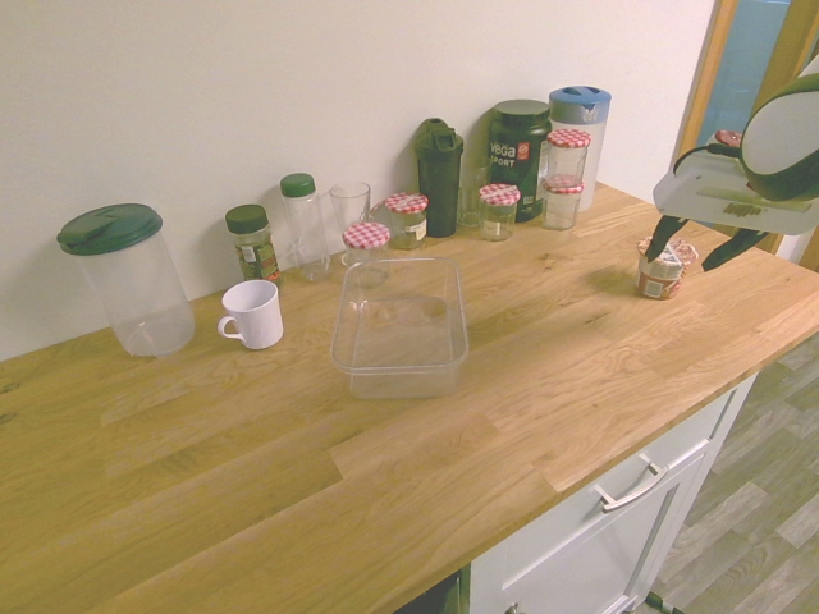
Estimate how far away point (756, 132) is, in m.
0.431
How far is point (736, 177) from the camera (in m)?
0.559
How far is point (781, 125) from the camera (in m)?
0.409
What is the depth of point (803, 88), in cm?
40.8
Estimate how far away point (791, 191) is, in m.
0.412
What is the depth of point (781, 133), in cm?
40.8
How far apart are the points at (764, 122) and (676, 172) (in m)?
0.153
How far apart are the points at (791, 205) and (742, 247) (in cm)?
26.4
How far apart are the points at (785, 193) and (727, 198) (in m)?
0.182
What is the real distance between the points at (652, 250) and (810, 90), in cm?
30.9
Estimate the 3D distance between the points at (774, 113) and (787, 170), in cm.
5.3
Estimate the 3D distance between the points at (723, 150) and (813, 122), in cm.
16.8
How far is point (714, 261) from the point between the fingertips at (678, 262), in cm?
4.4
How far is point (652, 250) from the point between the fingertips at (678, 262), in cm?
5.4
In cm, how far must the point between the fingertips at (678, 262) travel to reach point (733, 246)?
7.0
